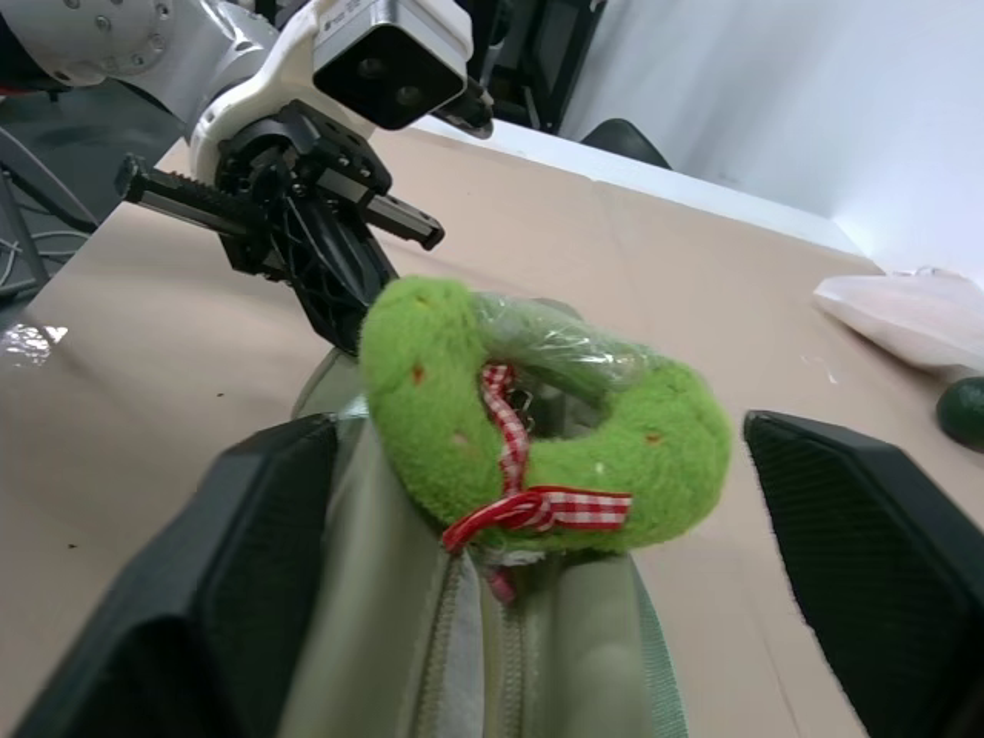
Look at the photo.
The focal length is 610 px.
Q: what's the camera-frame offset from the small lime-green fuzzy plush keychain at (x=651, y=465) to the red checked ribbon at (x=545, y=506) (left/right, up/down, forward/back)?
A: 0.018 metres to the left; 0.006 metres down; 0.005 metres back
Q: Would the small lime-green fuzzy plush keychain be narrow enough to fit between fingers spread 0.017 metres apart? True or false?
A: False
